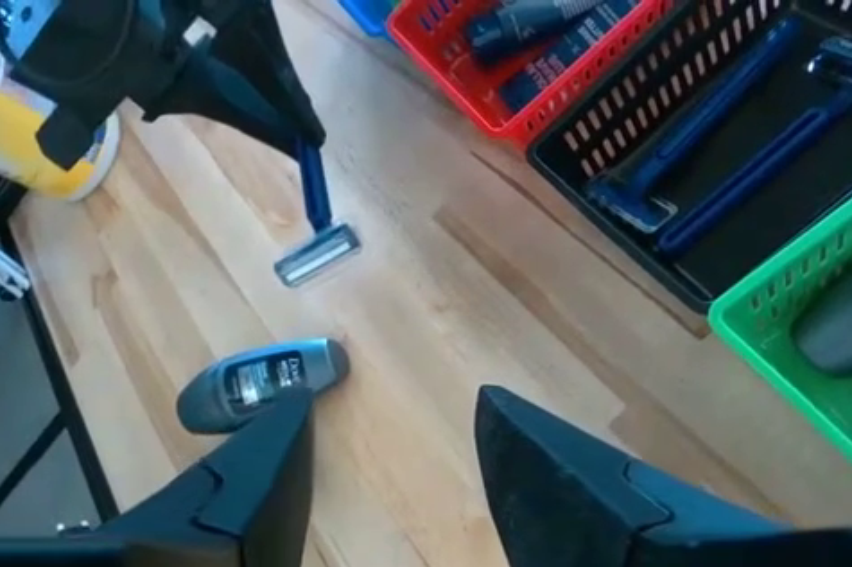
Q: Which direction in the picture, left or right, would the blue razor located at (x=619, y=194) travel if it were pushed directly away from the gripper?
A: Right
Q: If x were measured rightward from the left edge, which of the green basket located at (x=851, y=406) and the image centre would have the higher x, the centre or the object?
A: The object
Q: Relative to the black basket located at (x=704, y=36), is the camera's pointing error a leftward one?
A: Yes
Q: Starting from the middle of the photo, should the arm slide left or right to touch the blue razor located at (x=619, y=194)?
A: Right
